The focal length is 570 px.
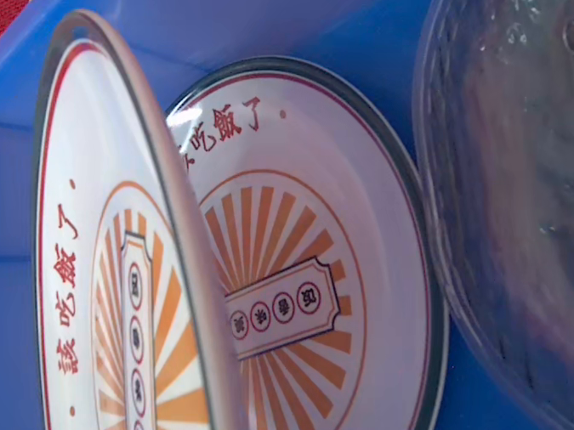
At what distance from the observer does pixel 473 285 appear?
0.15 metres

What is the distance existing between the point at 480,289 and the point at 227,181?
0.13 metres

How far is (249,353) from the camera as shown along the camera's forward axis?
9.13 inches

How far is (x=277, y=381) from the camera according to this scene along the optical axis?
221 millimetres

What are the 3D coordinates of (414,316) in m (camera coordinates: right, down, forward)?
(0.038, 0.029, 0.177)

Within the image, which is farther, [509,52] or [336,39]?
[336,39]

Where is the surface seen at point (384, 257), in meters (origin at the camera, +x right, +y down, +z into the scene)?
(0.031, 0.013, 0.189)

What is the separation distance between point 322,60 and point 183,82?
0.06 metres

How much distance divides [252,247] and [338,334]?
0.170 ft

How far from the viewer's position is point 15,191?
0.26m

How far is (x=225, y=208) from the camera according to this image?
247 millimetres

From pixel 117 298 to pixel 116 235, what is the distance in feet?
0.06

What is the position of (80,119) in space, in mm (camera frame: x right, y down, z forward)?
(-62, -27, 165)

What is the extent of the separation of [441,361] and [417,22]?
106mm

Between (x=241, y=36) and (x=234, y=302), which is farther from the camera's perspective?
(x=234, y=302)

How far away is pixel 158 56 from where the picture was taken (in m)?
0.22

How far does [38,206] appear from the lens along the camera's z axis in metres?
0.20

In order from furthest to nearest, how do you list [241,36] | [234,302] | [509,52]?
[234,302] → [241,36] → [509,52]

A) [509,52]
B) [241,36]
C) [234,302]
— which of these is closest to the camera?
[509,52]

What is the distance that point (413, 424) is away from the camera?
0.17 m

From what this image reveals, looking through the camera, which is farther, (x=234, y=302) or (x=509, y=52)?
(x=234, y=302)

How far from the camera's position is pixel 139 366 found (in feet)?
0.51

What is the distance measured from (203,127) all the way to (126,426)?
0.13 meters
